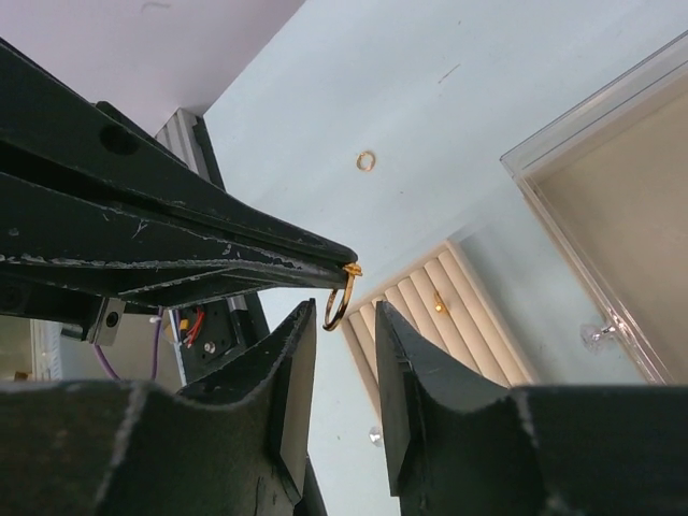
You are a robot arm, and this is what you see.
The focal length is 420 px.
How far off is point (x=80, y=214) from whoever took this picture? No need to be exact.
Looks like 11 centimetres.
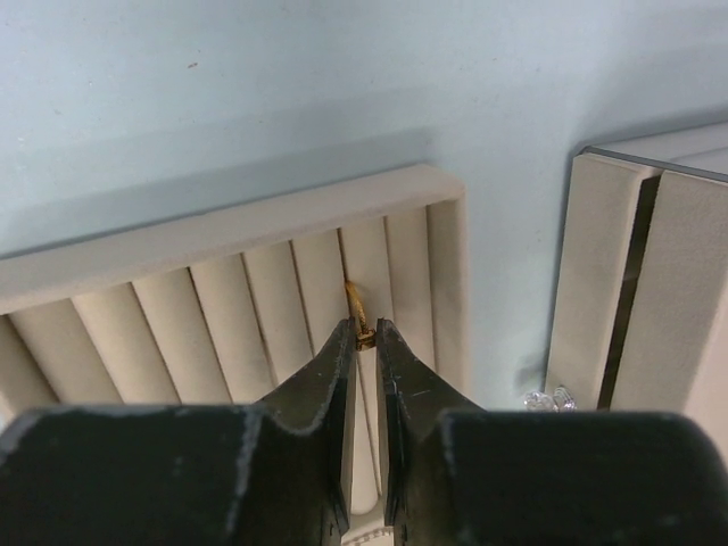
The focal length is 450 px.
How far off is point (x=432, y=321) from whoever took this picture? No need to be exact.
Looks like 17 centimetres.
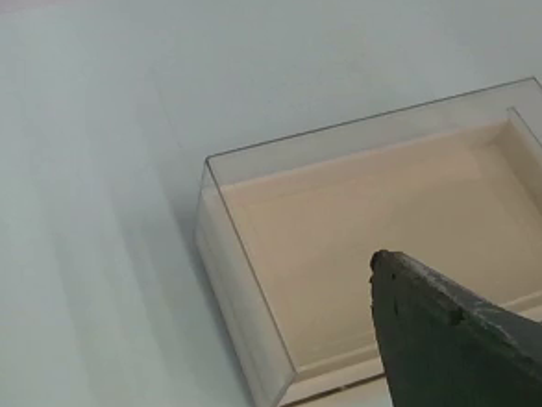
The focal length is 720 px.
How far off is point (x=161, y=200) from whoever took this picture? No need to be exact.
Looks like 52 centimetres.
